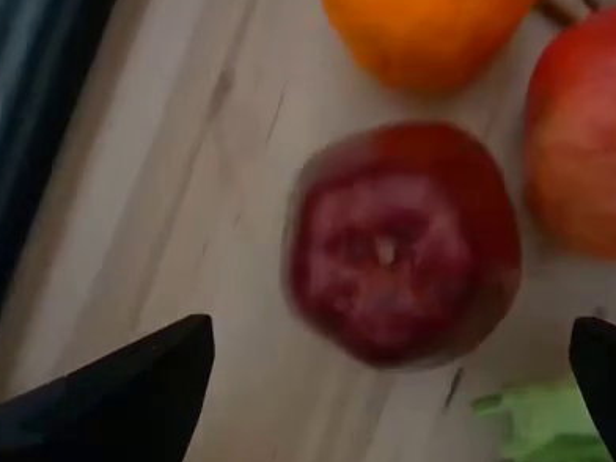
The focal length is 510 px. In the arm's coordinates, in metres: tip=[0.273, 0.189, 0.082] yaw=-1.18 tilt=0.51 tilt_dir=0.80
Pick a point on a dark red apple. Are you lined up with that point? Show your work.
Dark red apple: at (399, 242)
Going straight down, the gripper lands at: (405, 342)
Error right in the image ≈ -0.001 m
Error up in the image ≈ 0.022 m
Image right, in the arm's axes = (cos(yaw), sin(yaw)) = (cos(-1.18), sin(-1.18)) = (0.381, -0.925)
Image up, in the arm's axes = (-sin(yaw), cos(yaw)) = (0.925, 0.381)
Move = error right × image right + error up × image up = -0.001 × (0.381, -0.925) + 0.022 × (0.925, 0.381) = (0.020, 0.009) m
New position = tip + move = (0.273, 0.189) + (0.020, 0.009) = (0.293, 0.198) m
Distance to move = √(0.020² + 0.009²) = 0.022 m
Lined up (within 0.02 m)? 0.022 ≥ 0.02, so no
